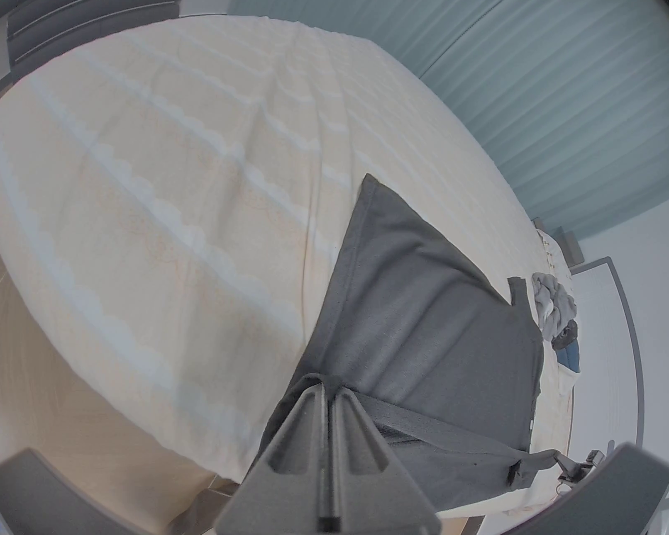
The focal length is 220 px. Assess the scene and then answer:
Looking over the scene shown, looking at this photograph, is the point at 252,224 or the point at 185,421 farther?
the point at 252,224

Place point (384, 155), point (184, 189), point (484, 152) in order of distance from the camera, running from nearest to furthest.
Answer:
point (184, 189)
point (384, 155)
point (484, 152)

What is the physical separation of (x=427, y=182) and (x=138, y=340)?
1.333 feet

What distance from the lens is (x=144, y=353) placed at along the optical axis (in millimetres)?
91

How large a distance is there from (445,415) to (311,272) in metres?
0.195

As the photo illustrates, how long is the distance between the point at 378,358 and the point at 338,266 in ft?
0.262

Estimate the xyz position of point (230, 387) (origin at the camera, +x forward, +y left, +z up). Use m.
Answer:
(0.110, 0.063, -0.073)

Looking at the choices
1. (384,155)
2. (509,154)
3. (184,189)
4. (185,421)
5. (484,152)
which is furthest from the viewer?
(509,154)

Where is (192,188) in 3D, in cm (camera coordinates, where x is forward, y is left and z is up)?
(13.7, 10.5, 6.0)

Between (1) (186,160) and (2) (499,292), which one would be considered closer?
(1) (186,160)

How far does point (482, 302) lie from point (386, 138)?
0.969ft

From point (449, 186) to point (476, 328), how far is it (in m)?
0.282

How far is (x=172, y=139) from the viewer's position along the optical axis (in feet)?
0.454

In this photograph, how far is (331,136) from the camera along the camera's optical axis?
23.8 centimetres

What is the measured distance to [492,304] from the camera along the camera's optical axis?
296 millimetres

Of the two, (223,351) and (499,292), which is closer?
(223,351)

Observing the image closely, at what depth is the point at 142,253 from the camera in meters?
0.107

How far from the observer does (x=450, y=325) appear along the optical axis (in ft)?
0.717

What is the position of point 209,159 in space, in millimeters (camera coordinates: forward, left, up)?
(151, 101, 90)

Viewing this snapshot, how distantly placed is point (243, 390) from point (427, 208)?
1.031 ft

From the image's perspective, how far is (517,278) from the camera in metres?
0.419

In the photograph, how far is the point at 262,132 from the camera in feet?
0.622

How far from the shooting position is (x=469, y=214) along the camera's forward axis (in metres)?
0.394
